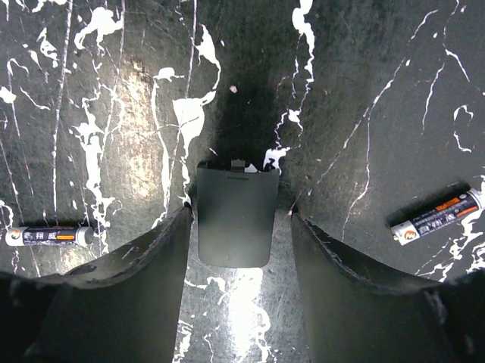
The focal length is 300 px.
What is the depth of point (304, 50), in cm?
11.7
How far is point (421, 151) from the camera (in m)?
0.13
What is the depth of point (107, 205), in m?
0.15
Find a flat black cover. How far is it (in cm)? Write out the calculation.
Position in the image: (235, 234)
Opposite edges: (197, 210), (274, 217)
Size in pixels = √((274 - 197)² + (217 - 210)²) = 77 px
Real size ≈ 3.8 cm
Distance = focal length × real size / size in pixels = 300 × 3.8 / 77 = 14.8 cm
